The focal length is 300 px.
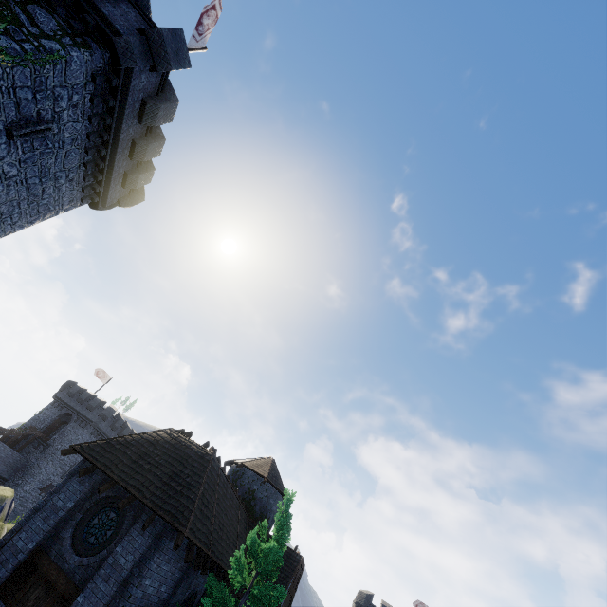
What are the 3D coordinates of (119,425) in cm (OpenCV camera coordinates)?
(-2830, 1870, 4656)

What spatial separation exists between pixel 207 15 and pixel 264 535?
82.4ft

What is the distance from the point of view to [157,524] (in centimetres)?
1168

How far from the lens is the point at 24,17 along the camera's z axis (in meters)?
9.91

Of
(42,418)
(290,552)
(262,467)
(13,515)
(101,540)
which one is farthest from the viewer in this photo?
(42,418)

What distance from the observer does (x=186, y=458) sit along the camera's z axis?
14664 millimetres

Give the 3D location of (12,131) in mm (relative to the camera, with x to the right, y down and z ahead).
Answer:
(-10521, -6230, 10984)

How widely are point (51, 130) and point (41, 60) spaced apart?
2.89 m

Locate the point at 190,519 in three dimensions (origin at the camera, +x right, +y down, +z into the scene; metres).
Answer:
(-4.36, 8.31, 11.69)

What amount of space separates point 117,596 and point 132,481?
359 centimetres

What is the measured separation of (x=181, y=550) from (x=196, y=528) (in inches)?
42.7

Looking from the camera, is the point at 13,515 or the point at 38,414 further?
the point at 38,414

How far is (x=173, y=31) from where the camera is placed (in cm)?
1250

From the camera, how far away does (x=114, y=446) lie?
47.3 feet

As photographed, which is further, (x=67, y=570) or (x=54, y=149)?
(x=54, y=149)

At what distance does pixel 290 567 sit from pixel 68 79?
94.5ft

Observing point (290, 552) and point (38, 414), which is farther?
point (38, 414)

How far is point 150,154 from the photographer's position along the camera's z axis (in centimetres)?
1695

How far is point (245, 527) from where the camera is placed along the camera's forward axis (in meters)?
21.2

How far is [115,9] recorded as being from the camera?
38.4 ft

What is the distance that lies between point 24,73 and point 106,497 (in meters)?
15.9

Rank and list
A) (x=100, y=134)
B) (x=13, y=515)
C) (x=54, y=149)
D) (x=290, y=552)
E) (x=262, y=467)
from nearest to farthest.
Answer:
1. (x=54, y=149)
2. (x=100, y=134)
3. (x=290, y=552)
4. (x=262, y=467)
5. (x=13, y=515)

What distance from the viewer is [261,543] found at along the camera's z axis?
1337 centimetres
